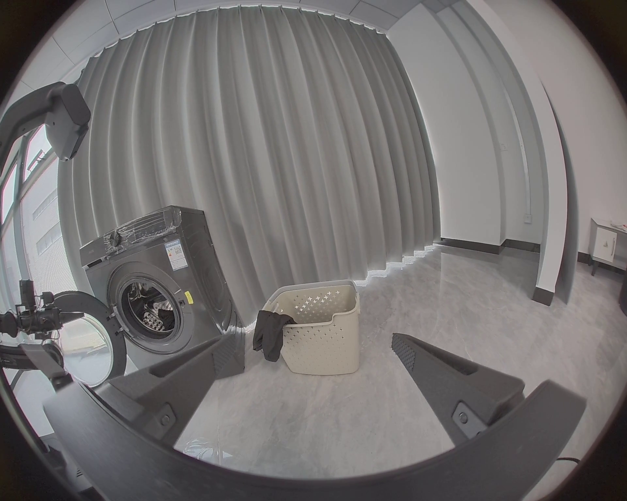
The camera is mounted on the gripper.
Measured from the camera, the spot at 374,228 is 139.0 cm away.
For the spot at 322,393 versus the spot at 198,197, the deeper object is the spot at 198,197.
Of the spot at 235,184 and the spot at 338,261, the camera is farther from the spot at 338,261.
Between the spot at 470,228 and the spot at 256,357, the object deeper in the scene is the spot at 470,228.
